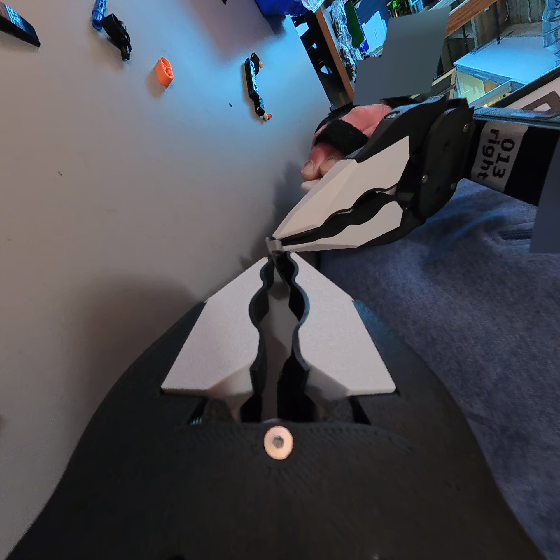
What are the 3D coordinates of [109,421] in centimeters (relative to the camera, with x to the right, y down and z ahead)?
(-4.1, 3.4, 5.6)

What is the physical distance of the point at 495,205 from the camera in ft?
0.713

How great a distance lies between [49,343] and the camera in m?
0.085

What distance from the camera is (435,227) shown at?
0.766ft

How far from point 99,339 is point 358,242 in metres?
0.157

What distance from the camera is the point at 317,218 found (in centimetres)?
14.2

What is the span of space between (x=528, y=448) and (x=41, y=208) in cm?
27.5

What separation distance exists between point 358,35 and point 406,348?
2950 mm

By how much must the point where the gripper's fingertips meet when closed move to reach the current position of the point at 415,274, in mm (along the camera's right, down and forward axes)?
(122, 11, 60)

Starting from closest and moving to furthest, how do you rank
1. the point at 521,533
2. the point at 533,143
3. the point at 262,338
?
the point at 521,533 → the point at 262,338 → the point at 533,143

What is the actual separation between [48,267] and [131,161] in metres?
0.072

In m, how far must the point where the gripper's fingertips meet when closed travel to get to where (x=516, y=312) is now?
0.169

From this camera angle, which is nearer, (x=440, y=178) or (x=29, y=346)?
(x=29, y=346)

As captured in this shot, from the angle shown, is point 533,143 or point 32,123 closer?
point 32,123

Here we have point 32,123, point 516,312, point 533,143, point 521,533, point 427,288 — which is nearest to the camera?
point 521,533

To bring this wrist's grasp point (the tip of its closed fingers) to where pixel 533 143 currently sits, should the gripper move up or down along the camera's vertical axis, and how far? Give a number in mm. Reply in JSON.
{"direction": "up", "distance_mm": 63}

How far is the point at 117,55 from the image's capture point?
0.141m

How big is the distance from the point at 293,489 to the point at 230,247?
0.148 m

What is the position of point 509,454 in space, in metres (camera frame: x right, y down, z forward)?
(0.138, 0.105, 0.141)

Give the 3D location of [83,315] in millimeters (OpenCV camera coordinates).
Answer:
(-79, 14, 95)

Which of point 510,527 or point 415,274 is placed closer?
point 510,527

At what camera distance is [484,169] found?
168mm

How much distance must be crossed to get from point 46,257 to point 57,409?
5.6cm

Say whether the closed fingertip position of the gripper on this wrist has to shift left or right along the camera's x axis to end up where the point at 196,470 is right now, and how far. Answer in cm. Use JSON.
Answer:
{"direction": "left", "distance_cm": 1.6}

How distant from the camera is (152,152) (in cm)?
14.1

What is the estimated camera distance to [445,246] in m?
0.213

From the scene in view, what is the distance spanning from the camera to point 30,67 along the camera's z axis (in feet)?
0.340
